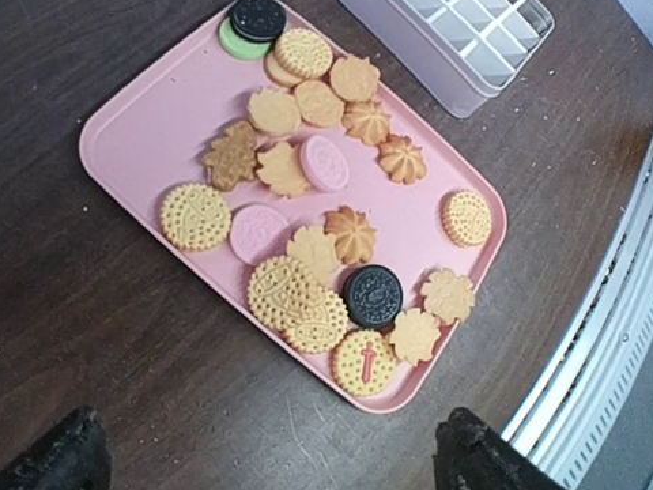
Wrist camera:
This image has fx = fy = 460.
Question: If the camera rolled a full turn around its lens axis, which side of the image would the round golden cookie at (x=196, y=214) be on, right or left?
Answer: left

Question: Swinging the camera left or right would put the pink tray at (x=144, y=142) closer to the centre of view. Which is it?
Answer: left

